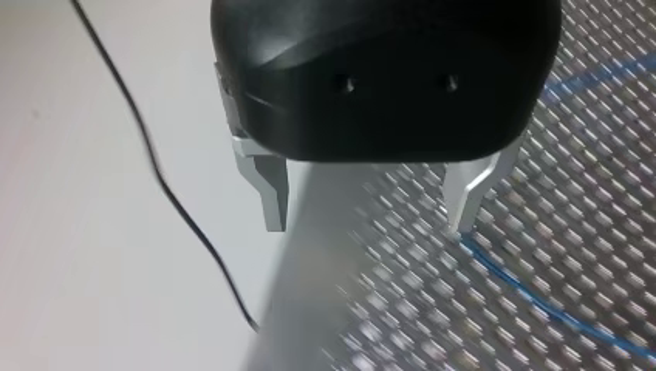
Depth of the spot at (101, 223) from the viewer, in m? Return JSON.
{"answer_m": 0.339}
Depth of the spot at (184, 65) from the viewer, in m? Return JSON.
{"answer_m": 0.402}
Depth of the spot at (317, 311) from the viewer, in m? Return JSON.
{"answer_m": 0.308}
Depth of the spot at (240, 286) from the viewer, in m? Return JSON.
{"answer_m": 0.316}
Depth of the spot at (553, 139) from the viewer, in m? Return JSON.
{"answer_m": 0.364}
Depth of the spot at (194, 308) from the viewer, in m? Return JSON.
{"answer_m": 0.310}
